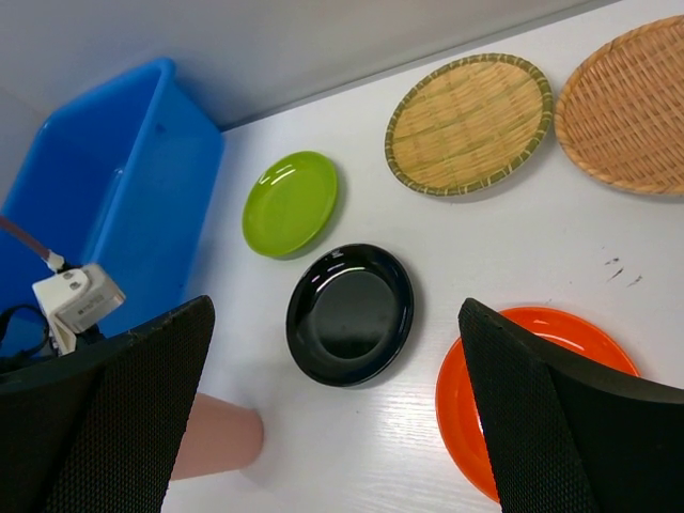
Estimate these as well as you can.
Prompt: Which object is closer to the gripper's fingertips in 3D space, the orange plate seen at 561,328 or the woven plate seen at 473,120?
Response: orange plate

Prompt: Does a 17 cm forward stroke of the gripper leave the fingertips short of the lime green plate seen at 291,202? (Y/N)
Response: Y

Prompt: Would the gripper's fingertips need to travel more than 10 cm in a straight line to reach the black plate seen at 350,310? (Y/N)
Response: Y

Prompt: To get the orange plate seen at 561,328 over to the lime green plate seen at 291,202, would it have to go right or left in the image?
Response: left

Prompt: Assuming the lime green plate seen at 291,202 stays put, should the black plate seen at 350,310 be carried down or up in the picture to reach it?
Response: up

